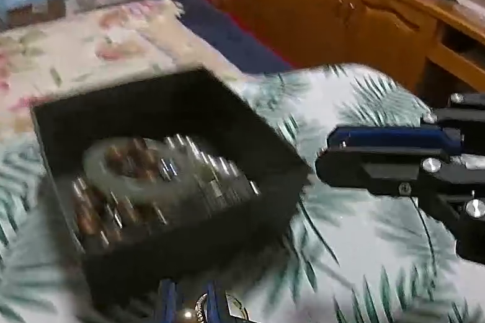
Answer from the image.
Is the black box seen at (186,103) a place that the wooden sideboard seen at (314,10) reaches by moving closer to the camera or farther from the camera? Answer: closer
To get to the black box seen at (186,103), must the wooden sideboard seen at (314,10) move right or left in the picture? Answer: left
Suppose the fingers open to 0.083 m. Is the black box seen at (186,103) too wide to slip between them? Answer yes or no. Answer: Yes
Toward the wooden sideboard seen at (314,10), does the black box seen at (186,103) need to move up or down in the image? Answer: up
